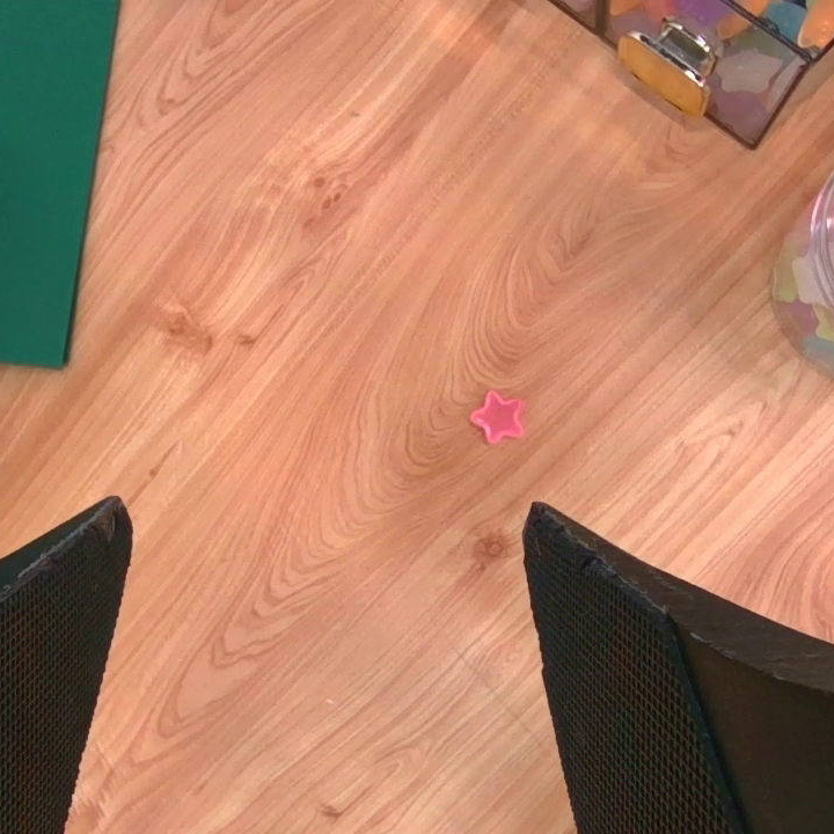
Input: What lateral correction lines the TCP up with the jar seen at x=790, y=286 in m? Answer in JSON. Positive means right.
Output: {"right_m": 0.160}
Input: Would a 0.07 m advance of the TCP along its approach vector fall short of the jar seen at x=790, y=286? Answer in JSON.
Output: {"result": true}
